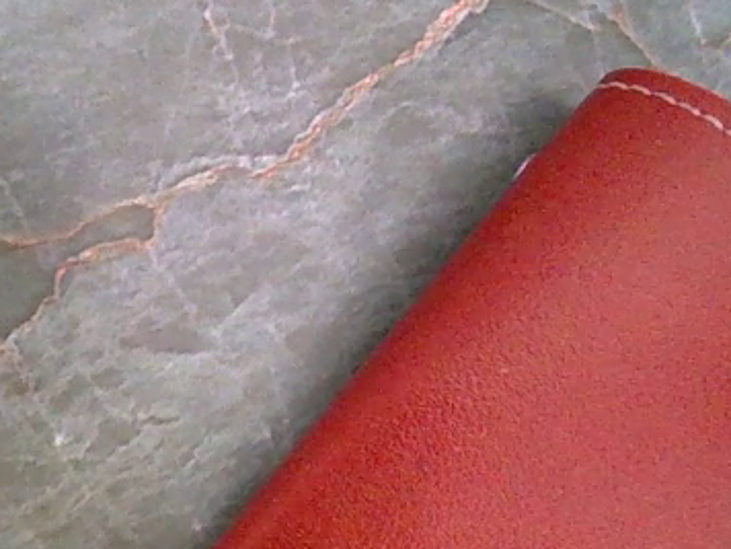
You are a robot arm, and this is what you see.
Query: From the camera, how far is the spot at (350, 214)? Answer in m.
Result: The depth is 0.102 meters.
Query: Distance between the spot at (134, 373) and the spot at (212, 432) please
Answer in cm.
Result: roughly 1.2 centimeters
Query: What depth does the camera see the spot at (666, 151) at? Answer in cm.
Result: 10.0 centimeters or so.
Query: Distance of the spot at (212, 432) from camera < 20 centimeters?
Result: Yes
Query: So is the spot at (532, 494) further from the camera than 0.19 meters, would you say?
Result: No
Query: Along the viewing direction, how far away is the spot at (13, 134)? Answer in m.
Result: That's 0.082 meters.
